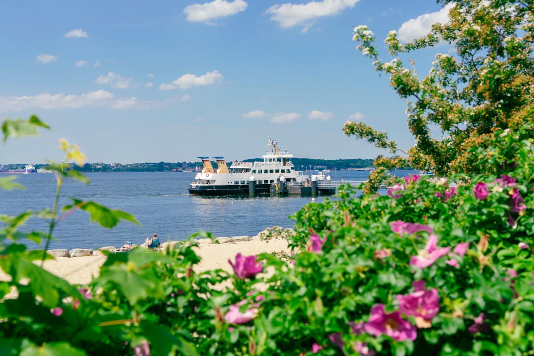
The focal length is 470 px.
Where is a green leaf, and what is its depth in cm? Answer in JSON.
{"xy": [102, 213], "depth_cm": 65.5}
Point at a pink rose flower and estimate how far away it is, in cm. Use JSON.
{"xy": [389, 325], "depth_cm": 65.3}
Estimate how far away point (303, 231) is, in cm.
70.7
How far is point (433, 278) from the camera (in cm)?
65.7
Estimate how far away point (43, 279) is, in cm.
64.4
